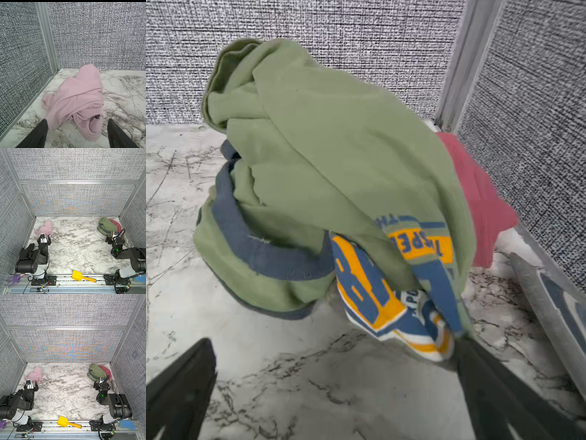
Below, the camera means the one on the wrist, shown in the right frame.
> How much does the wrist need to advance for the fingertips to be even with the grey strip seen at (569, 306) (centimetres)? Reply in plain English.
The remaining forward travel before the fingers are even with the grey strip seen at (569, 306) is 6.5 cm.
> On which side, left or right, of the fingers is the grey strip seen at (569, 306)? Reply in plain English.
For alignment with the grey strip seen at (569, 306), the direction of travel is right.
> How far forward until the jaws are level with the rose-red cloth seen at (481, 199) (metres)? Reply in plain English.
Only counting the approach direction, the rose-red cloth seen at (481, 199) is forward of the fingertip plane by 0.114 m.
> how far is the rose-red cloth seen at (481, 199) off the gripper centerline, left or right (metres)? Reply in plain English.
I need to move sideways to line up with the rose-red cloth seen at (481, 199), and the move is 0.114 m to the right.
